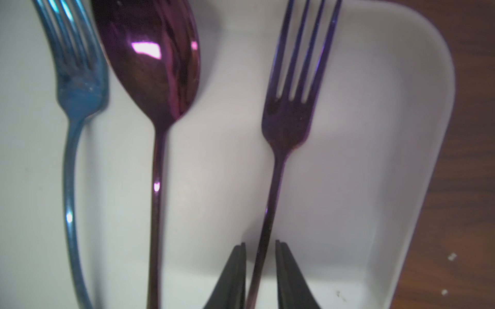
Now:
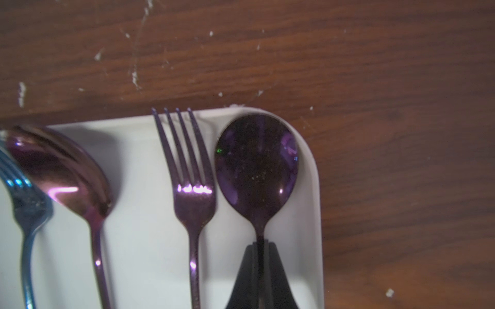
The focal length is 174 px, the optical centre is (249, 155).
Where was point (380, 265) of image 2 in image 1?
[451, 227]
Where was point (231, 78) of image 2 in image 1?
out of view
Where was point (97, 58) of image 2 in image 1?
out of view
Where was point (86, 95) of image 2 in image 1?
out of view
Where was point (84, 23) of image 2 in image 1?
out of view
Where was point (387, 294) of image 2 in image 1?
[447, 257]
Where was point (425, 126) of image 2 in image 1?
out of view
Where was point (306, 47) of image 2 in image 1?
out of view
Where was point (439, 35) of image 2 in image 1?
out of view
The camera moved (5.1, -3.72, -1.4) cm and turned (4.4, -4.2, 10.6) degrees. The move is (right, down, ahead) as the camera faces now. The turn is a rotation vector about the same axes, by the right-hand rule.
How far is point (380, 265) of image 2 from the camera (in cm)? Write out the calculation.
Match in image 1: (451, 227)
Lens distortion: small, but non-square pixels can throw off triangulation
Estimated depth ≈ 10.1 cm
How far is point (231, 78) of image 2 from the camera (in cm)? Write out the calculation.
Match in image 1: out of view, so can't triangulate
Estimated depth ≈ 9.3 cm
